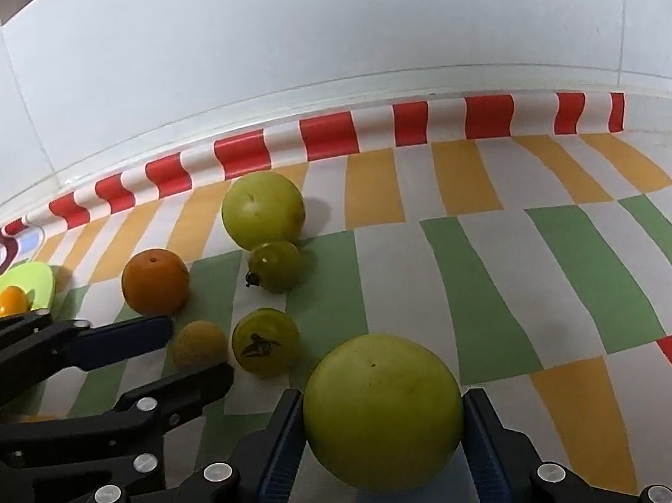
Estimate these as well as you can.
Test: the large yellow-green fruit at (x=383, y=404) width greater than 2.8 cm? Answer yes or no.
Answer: Yes.
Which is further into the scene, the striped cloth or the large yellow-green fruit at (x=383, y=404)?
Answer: striped cloth
